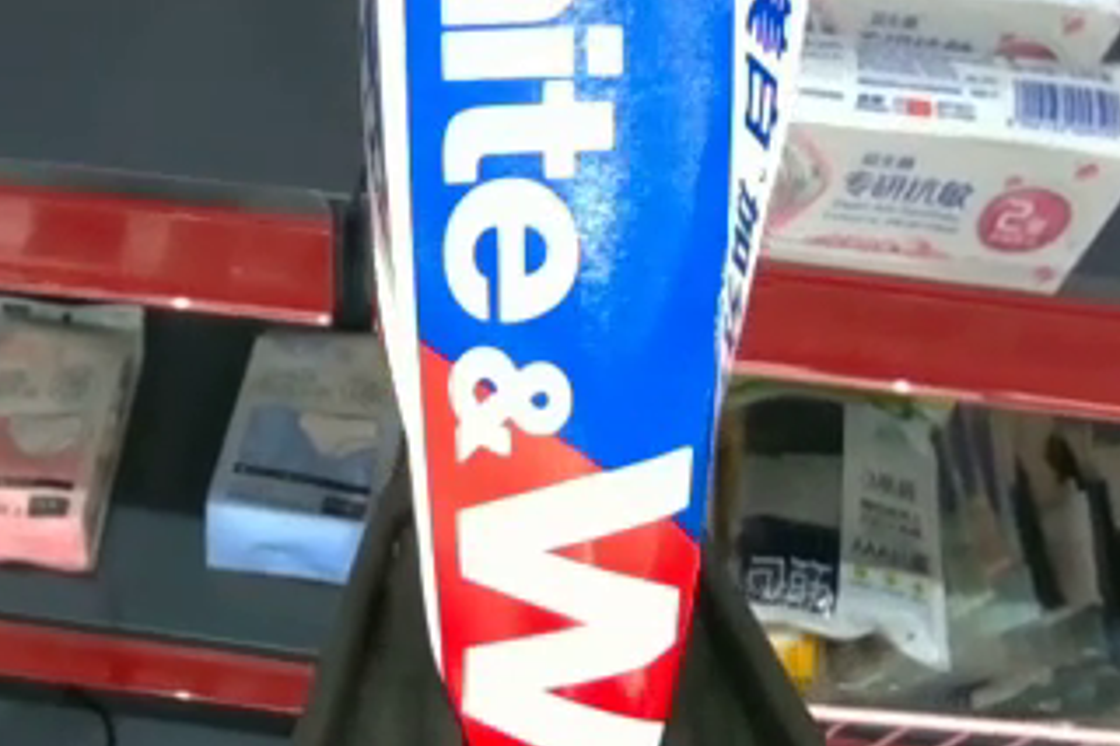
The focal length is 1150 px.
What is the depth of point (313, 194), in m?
0.38
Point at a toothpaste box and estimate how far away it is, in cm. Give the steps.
Position in the image: (967, 159)
Edges: (955, 276), (973, 60)
Apparent span = √((973 - 955)² + (276 - 60)²) = 217 px
Real span ≈ 6.2 cm
Depth = focal length × real span / apparent span = 1150 × 6.2 / 217 = 32.9 cm
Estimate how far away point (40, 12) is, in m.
0.43
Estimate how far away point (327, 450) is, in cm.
75.8
